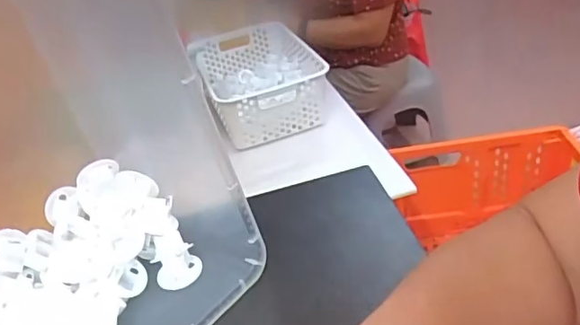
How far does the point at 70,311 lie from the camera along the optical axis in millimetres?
363

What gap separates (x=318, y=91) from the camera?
948mm

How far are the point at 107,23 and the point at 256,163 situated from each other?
595 millimetres

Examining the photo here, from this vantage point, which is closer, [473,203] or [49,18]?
[49,18]

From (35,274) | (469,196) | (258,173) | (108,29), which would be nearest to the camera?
(108,29)

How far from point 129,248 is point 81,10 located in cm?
16.9

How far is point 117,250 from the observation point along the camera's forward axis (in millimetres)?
391

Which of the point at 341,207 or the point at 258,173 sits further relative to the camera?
the point at 258,173

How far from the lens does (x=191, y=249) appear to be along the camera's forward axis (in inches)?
15.74

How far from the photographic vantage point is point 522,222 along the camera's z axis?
31.1cm

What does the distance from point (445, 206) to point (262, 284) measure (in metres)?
1.08

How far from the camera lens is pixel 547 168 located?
4.226 ft

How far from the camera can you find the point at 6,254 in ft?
1.26

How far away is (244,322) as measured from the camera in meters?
0.35

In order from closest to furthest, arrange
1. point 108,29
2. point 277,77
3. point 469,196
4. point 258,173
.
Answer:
point 108,29
point 258,173
point 277,77
point 469,196

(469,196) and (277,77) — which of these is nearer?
(277,77)

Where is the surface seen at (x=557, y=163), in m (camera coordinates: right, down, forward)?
(0.632, 0.003, 1.284)

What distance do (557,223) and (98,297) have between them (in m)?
0.29

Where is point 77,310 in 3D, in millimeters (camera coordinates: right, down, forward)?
(-144, 100, 360)

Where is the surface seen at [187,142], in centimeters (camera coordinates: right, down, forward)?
(-8.0, -1.6, 41.8)

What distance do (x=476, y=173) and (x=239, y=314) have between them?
1073 mm

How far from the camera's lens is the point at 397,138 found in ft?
6.27

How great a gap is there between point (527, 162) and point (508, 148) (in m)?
0.07
